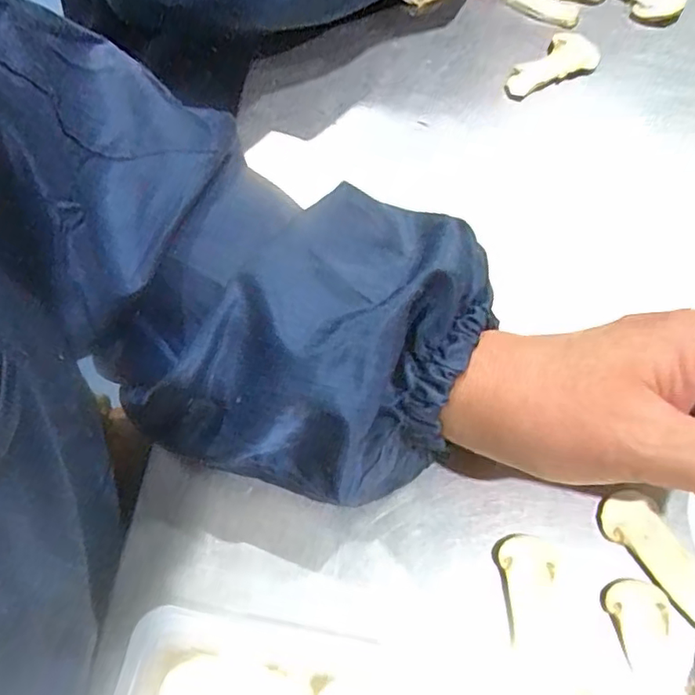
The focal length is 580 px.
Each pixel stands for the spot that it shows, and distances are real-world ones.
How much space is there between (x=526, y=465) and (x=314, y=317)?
9.5 centimetres

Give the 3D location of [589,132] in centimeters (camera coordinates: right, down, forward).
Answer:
(15.8, -14.0, 38.3)

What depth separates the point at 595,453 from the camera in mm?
193

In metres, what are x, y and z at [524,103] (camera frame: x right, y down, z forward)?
(0.117, -0.162, 0.388)

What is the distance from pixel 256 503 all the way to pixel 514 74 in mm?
320

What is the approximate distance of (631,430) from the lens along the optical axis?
188 millimetres

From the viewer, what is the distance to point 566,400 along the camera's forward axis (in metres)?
0.199

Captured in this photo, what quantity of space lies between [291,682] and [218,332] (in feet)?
0.476

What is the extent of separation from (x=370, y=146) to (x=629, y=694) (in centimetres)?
33.5

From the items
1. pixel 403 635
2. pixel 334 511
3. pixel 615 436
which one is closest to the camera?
pixel 615 436

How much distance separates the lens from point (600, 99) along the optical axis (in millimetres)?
381

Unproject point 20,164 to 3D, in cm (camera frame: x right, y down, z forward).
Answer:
(-11.1, -6.2, 19.7)

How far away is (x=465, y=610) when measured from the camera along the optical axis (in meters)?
0.248

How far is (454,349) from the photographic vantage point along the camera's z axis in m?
0.220

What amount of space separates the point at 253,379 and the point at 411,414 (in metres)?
0.063

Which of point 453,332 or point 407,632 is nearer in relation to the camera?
point 453,332

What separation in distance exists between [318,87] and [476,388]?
27.2cm

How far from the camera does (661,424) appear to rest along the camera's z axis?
0.614 feet

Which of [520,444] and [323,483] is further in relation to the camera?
[323,483]

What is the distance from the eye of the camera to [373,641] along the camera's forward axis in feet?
0.793

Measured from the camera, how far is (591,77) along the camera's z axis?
1.286ft

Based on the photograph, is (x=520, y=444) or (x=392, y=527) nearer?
(x=520, y=444)

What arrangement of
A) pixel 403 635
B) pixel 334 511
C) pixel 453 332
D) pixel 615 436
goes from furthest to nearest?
pixel 334 511 > pixel 403 635 > pixel 453 332 > pixel 615 436
